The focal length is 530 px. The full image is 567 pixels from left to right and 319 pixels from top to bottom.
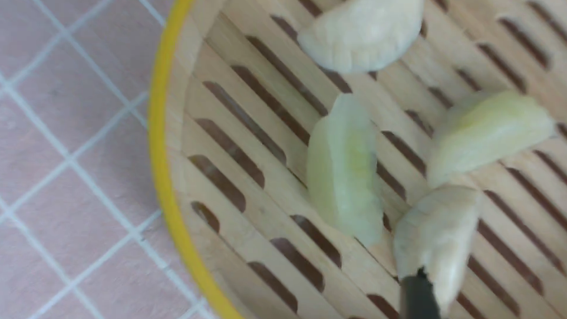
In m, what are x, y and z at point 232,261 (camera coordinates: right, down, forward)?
(-0.023, 0.046, 0.243)

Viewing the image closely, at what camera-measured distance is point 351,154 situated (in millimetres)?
232

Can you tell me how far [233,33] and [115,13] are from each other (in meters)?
0.078

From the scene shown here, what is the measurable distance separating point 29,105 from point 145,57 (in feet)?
0.217

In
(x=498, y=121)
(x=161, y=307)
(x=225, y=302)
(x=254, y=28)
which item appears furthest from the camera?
(x=161, y=307)

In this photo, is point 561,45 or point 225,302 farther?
point 561,45

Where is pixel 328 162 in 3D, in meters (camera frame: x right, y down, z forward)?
(0.020, 0.001, 0.231)

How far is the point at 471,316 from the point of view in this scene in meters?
0.242

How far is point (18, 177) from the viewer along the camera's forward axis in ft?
0.952

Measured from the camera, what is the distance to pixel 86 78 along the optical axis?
11.49 inches

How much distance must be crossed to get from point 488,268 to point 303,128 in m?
0.109

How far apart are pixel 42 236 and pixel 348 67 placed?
0.181m

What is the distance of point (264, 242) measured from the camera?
0.246 m

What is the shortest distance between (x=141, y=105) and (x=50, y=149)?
53 mm

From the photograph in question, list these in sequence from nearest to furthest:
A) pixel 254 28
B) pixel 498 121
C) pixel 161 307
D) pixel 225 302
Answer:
1. pixel 225 302
2. pixel 498 121
3. pixel 254 28
4. pixel 161 307

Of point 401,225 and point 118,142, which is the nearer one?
point 401,225

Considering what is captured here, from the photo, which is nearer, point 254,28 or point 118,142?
point 254,28

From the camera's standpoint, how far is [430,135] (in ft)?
0.810

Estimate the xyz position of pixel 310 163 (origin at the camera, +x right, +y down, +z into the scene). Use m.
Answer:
(0.012, 0.002, 0.239)

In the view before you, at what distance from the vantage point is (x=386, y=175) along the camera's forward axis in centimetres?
24.8

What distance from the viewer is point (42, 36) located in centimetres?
29.5

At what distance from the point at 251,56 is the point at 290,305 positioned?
11.7 centimetres

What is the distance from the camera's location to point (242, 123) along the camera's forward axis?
0.254m
